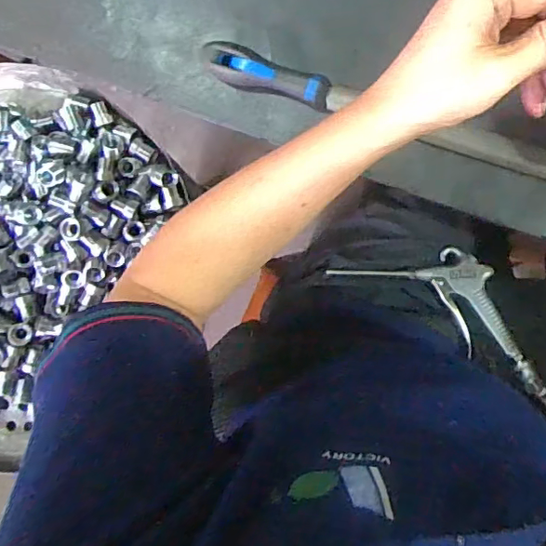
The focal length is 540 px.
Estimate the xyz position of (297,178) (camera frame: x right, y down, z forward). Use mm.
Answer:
(15, -57, 320)

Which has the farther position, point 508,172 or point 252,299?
point 252,299

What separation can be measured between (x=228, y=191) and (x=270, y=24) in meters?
0.209

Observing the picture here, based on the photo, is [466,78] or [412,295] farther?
[412,295]

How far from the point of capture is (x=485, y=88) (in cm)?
26.8

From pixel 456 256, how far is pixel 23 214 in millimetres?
428

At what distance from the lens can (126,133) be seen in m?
0.526

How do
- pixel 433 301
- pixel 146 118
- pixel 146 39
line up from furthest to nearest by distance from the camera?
1. pixel 146 118
2. pixel 433 301
3. pixel 146 39

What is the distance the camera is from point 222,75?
0.461 m

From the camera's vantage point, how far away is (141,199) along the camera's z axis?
527mm

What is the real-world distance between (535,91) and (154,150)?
34.7 centimetres

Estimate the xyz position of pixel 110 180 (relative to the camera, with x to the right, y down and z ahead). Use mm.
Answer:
(-151, -87, 508)

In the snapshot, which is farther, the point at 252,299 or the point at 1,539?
the point at 252,299

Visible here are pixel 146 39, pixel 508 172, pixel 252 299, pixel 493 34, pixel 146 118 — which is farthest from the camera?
pixel 146 118

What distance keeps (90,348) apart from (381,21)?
34.6cm

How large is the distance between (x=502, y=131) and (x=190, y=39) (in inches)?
11.46

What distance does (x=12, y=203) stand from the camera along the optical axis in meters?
0.532

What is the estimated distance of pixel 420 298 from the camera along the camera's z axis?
1.826 feet

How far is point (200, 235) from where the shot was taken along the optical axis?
34.7cm

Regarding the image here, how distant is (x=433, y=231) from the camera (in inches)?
22.25

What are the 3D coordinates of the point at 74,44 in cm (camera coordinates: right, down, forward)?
(-32.1, -37.3, 87.2)

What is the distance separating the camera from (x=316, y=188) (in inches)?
12.72

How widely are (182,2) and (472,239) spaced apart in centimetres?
37.2
